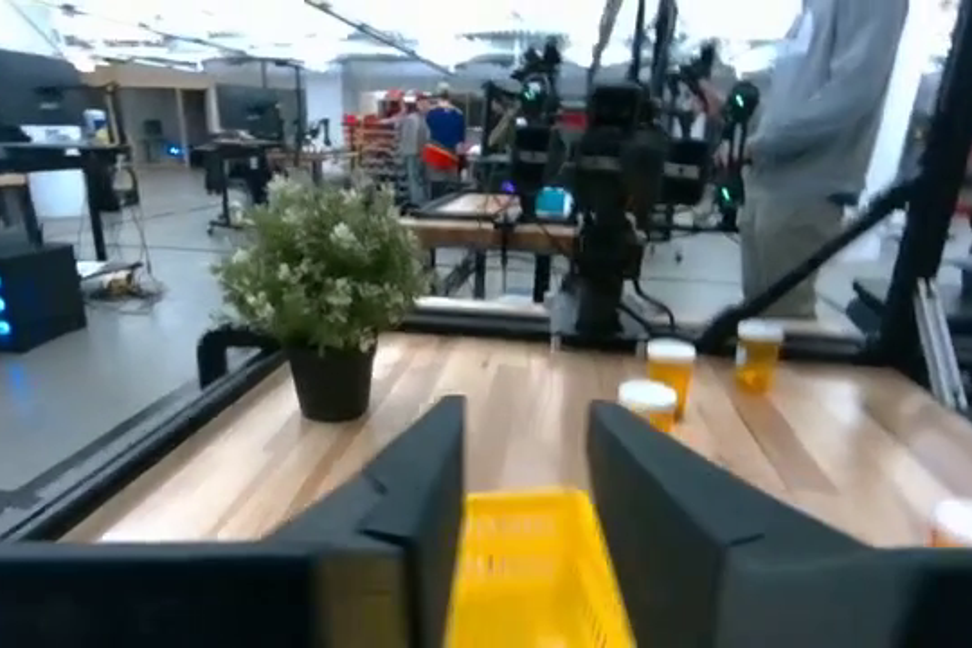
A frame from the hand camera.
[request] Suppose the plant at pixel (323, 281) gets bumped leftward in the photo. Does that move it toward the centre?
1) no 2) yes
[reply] 1) no
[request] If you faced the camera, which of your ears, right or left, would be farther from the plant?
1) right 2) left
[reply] 2) left
